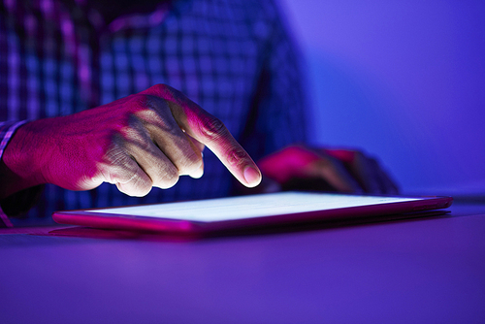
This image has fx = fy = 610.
Query: Say whether the digital tablet sits closer to the lens than the spot at [11, 166] does. Return JSON.
Result: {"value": true}
Query: From this vantage point, how far off is the spot at [167, 140]? Use mm. Return JSON.
Result: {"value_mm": 532}
Query: What's the range from the camera to the spot at [154, 167]? Use mm. Return JSON.
Result: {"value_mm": 527}
Query: Give me the depth of the spot at [191, 162]. Use mm. Return JSON.
Result: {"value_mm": 548}
